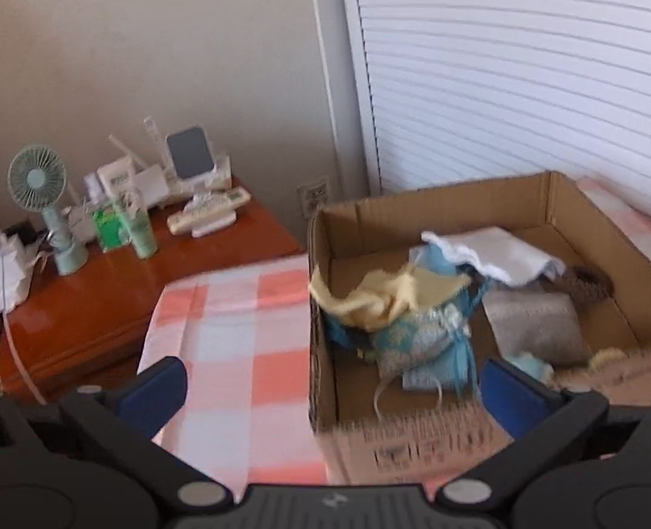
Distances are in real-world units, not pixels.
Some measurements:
Operator: need distance the point at (400,332) to the point at (393,126)
Robot: approximately 27.5 inches
Operator: What is the depth value of the point at (387,389)?
Robot: approximately 12.2 inches
Operator: Work out how far the point at (576,248) is from the camera's viewpoint.
Robot: approximately 15.6 inches
Operator: Depth estimate for the point at (282,454), please.
Robot: approximately 11.9 inches
Operator: The point at (567,169) from the point at (282,454), distance?
Robot: approximately 20.6 inches
Operator: I want to know how far the point at (400,332) is from the camera.
Robot: approximately 12.6 inches
